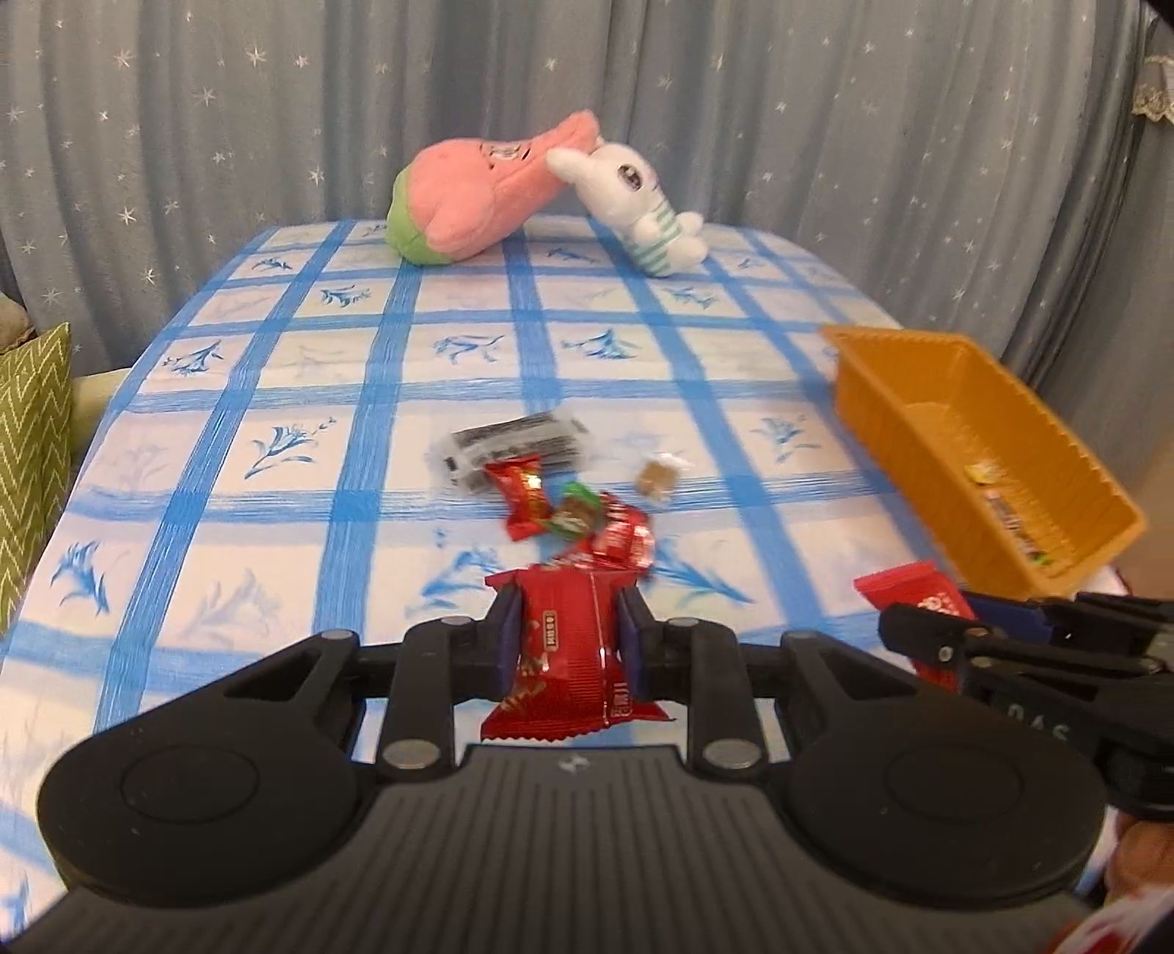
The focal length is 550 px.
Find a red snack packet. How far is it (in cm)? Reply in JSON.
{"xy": [519, 478], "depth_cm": 29.2}
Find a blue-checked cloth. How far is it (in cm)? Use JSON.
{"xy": [258, 498], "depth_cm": 28.6}
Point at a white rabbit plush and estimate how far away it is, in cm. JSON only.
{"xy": [613, 180], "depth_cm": 47.8}
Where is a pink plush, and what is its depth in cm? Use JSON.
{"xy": [462, 194], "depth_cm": 47.1}
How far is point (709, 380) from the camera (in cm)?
42.0
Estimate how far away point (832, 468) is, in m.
0.358
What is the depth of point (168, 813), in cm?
3.9
